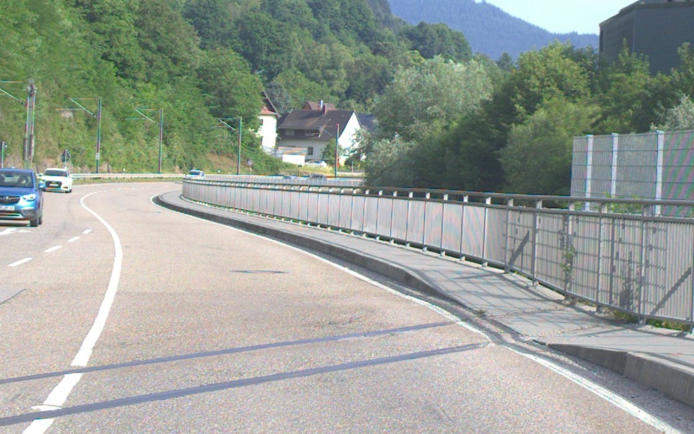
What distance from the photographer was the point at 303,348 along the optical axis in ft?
58.9

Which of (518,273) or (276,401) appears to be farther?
(518,273)

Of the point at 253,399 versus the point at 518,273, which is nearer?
the point at 253,399

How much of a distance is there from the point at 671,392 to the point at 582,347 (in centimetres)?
322

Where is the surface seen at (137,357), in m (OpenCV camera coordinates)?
(-1.74, 1.16, 16.91)

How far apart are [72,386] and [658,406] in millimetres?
4153

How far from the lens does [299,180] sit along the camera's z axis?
218 ft

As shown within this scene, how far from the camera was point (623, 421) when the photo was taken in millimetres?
13131

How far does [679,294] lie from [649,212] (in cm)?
163

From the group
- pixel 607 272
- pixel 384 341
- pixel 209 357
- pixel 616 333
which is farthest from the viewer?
pixel 607 272

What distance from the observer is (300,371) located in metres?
16.1

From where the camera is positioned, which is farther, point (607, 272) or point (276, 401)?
point (607, 272)

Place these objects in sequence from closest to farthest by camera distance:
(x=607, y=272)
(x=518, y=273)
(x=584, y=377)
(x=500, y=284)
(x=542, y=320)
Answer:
(x=584, y=377) → (x=542, y=320) → (x=607, y=272) → (x=500, y=284) → (x=518, y=273)

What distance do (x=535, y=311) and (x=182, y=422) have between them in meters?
10.9

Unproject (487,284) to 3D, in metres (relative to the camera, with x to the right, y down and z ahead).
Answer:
(1.89, 0.90, 27.43)

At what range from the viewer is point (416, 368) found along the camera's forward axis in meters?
16.3

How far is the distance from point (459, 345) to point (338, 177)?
125 feet

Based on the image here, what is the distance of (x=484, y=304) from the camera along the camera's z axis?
79.0ft

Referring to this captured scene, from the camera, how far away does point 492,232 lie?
3366 centimetres

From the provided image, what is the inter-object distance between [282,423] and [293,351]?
497 centimetres

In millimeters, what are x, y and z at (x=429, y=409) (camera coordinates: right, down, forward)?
(553, 1278, 13559)

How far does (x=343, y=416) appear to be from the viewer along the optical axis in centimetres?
1309

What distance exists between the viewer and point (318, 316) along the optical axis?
21967 millimetres
